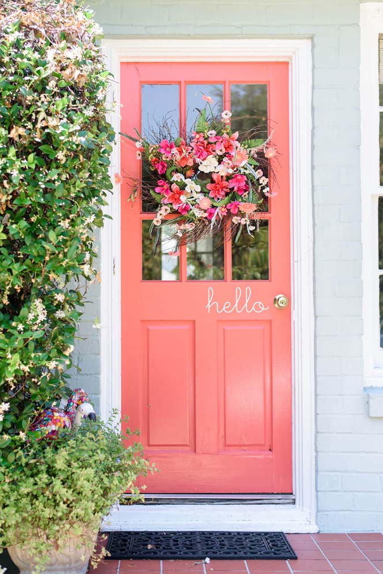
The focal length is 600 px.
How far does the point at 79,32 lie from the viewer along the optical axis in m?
2.50

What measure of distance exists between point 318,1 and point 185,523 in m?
2.78

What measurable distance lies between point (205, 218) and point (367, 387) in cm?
123

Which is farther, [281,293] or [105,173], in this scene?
[281,293]

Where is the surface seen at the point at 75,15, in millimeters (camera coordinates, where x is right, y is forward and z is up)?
(-477, 2505, 1120)

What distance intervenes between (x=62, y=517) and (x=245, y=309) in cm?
141

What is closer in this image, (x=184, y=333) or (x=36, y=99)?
(x=36, y=99)

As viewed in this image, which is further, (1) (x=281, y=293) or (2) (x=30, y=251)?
(1) (x=281, y=293)

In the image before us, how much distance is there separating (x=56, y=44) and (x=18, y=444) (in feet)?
5.25

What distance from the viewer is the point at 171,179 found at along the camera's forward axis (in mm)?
3120

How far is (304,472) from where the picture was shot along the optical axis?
3133 mm

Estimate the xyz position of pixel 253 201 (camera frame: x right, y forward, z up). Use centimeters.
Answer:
(32, 314, 44)

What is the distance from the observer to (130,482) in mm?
2537

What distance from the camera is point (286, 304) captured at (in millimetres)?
3220

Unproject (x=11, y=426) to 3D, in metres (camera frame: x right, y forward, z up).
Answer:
(-0.75, 2.51, -0.58)

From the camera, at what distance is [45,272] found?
239 centimetres

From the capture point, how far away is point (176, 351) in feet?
10.6

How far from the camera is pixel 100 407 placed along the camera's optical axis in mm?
3114

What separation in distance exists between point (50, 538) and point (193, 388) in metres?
1.10

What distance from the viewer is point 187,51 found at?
3222 millimetres

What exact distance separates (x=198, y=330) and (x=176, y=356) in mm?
188
